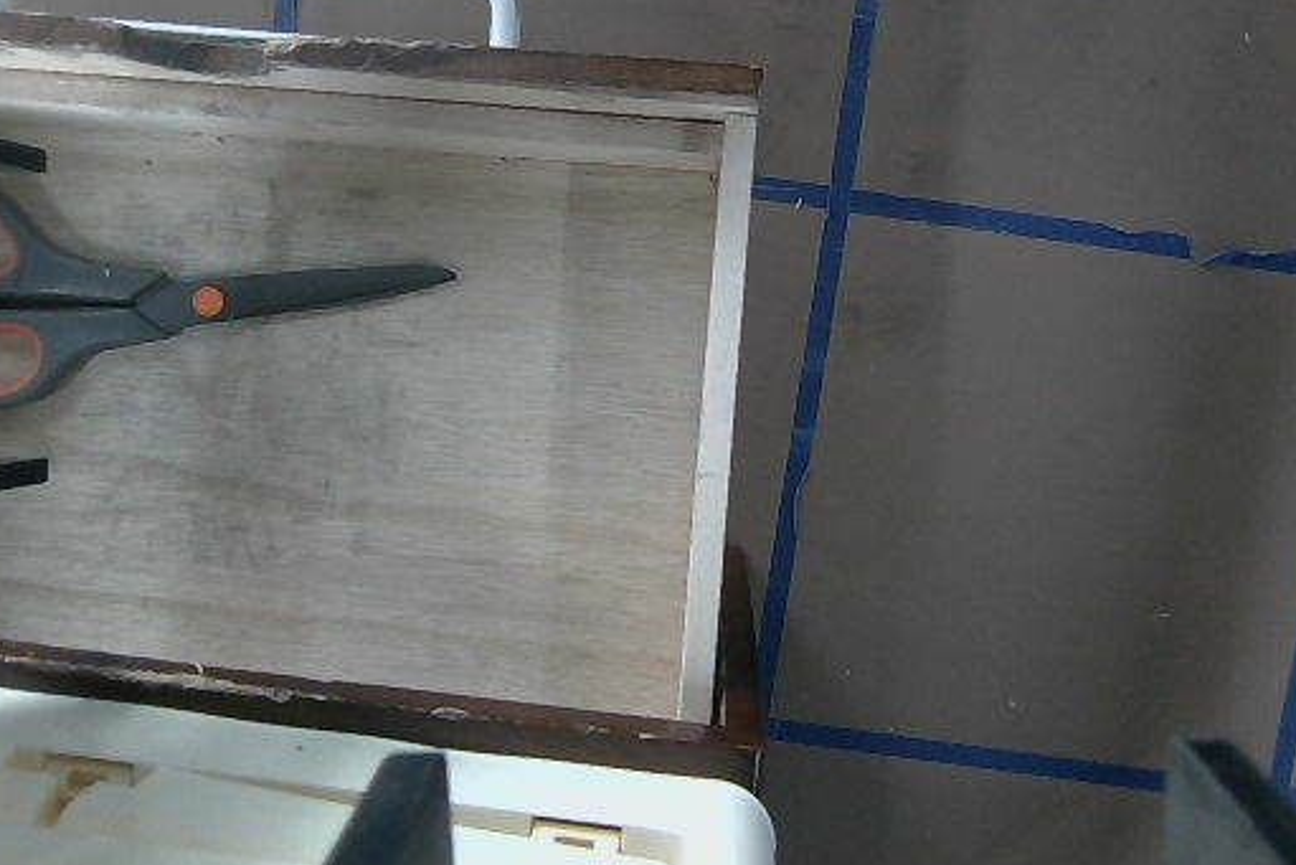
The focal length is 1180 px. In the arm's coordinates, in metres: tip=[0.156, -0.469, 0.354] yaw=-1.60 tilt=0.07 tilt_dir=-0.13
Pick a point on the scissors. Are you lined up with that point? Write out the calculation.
Scissors: at (51, 305)
Spot straight below the gripper: (743, 443)
Gap right in the image ≈ -0.225 m
Gap up in the image ≈ 0.065 m
Image right, in the arm's axes = (cos(yaw), sin(yaw)) = (cos(-1.60), sin(-1.60)) = (-0.029, -1.000)
Image up, in the arm's axes = (-sin(yaw), cos(yaw)) = (1.000, -0.029)
Move = gap right × image right + gap up × image up = -0.225 × (-0.029, -1.000) + 0.065 × (1.000, -0.029) = (0.072, 0.223) m
New position = tip + move = (0.156, -0.469) + (0.072, 0.223) = (0.228, -0.246) m
Length of the move = √(0.072² + 0.223²) = 0.234 m
Lined up (within 0.02 m)? 0.234 ≥ 0.02, so no
